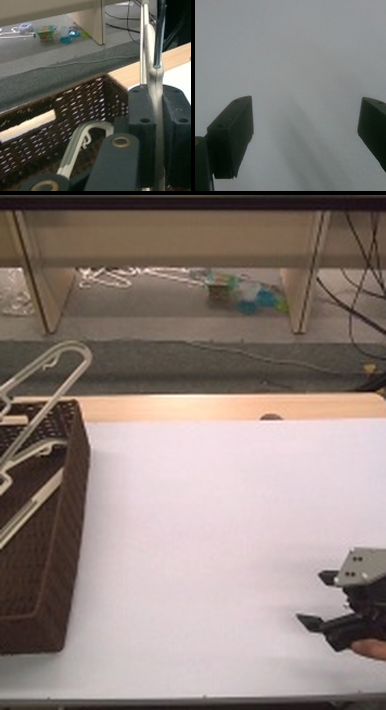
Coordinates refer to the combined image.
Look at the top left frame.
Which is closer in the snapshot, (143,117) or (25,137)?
(143,117)

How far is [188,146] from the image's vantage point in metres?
0.075

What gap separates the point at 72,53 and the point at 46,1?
0.410 m

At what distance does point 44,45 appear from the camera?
1.871 meters

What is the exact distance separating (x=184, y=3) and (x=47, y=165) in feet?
4.474

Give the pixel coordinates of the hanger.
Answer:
(146, 39)

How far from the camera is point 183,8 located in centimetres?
140.5

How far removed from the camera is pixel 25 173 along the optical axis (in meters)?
0.379

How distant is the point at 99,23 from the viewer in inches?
67.41

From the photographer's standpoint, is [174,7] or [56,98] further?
[174,7]

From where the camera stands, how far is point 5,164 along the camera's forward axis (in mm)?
363

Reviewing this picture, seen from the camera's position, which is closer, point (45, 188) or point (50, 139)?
point (45, 188)

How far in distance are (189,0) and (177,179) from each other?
1.506 meters

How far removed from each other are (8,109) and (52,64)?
0.446m

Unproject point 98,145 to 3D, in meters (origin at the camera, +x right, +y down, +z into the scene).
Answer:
(0.006, 0.084, 0.399)

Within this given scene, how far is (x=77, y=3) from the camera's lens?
155.4 cm

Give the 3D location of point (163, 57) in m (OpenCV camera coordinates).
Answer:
(0.188, -0.104, 0.632)

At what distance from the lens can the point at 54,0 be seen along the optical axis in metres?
1.488
